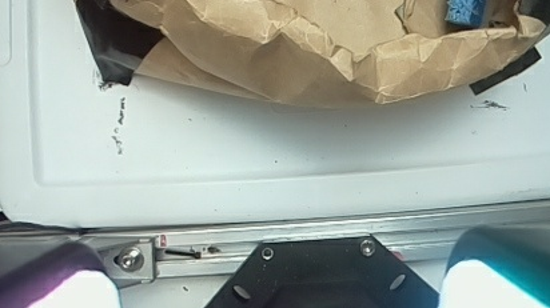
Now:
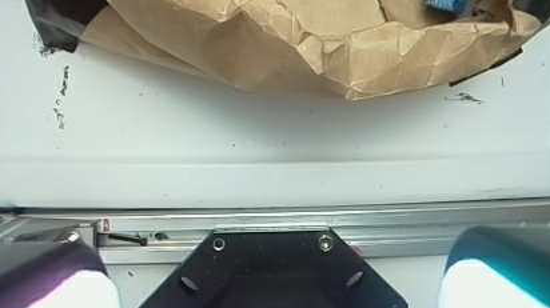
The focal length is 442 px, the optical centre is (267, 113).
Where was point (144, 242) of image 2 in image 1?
[198, 255]
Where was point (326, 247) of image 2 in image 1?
[368, 252]
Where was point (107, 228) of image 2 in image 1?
[164, 243]
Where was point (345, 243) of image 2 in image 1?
[386, 248]
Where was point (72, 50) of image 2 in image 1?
[127, 83]
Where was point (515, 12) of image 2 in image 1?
[521, 17]
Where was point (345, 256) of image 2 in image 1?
[386, 260]
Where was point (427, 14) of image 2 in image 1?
[447, 29]
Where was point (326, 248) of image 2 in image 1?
[368, 253]
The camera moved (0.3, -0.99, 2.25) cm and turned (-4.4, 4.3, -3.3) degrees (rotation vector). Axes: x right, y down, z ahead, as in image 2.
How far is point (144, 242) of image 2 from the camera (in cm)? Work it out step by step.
Same point in image 1: (198, 255)
Lens distortion: small
Without the rotation = (198, 255) rotated by (4.4, -4.3, 3.3) degrees = (158, 215)
Disparity in y = 215 - 242 = -27 px
Pixels from centre = 215 - 113 = 102 px
Depth = (focal length * move down - pixels from centre * move ahead) / disparity = (442 * (-0.99) - 102 * 2.25) / (-27) = (-437.58 - 229.5) / (-27) = -667.08 / (-27) = 24.7 cm
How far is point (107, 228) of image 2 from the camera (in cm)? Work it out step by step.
Same point in image 1: (164, 243)
Lens distortion: small
Without the rotation = (164, 243) rotated by (4.4, -4.3, 3.3) degrees = (124, 202)
Disparity in y = 202 - 228 = -26 px
Pixels from centre = 202 - 113 = 89 px
Depth = (focal length * move down - pixels from centre * move ahead) / disparity = (442 * (-0.99) - 89 * 2.25) / (-26) = (-437.58 - 200.25) / (-26) = -637.83 / (-26) = 24.5 cm
